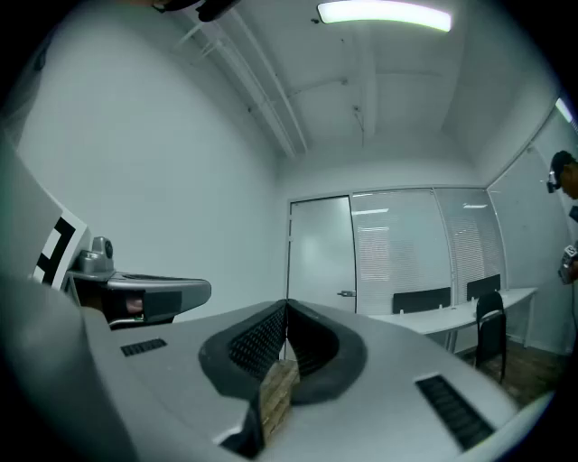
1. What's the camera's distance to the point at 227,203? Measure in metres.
about 1.25 m
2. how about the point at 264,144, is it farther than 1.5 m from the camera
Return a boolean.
true
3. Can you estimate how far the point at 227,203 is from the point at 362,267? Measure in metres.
about 1.68 m
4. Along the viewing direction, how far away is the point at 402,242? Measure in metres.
about 1.40 m
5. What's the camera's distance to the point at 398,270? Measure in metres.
about 1.34 m
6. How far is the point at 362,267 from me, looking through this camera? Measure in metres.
about 1.52 m
